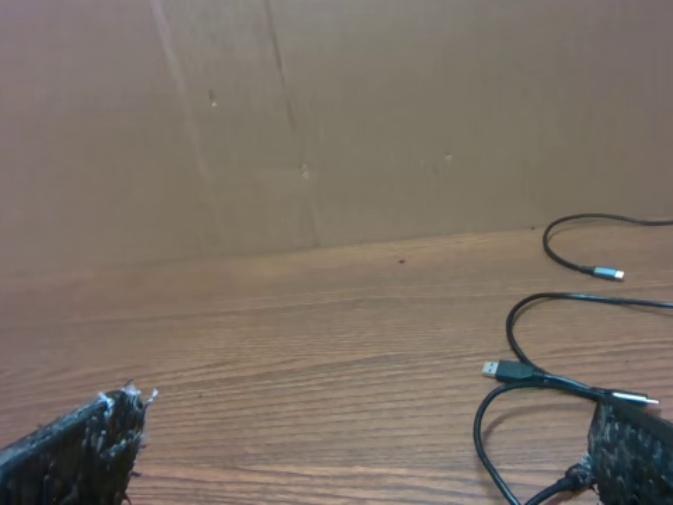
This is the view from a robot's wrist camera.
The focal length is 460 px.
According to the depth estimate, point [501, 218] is five hundred ninety-two millimetres from the camera.
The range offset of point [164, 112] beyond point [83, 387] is one hundred sixty-two millimetres.
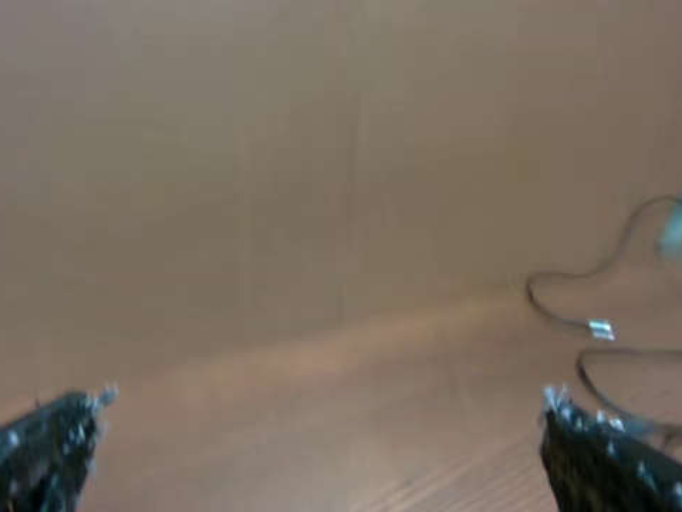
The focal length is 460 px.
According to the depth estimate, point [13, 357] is five hundred two millimetres from the camera.
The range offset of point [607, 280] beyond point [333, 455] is three hundred thirty millimetres.
